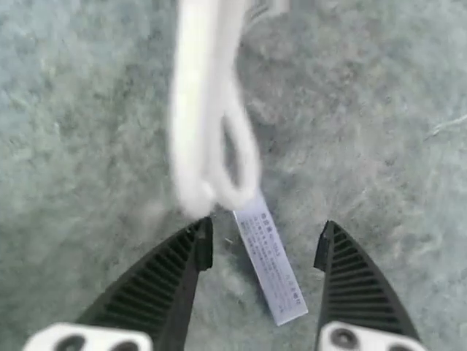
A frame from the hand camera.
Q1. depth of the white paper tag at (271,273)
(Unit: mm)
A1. 149

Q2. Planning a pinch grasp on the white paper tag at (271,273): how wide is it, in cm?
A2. 1.6

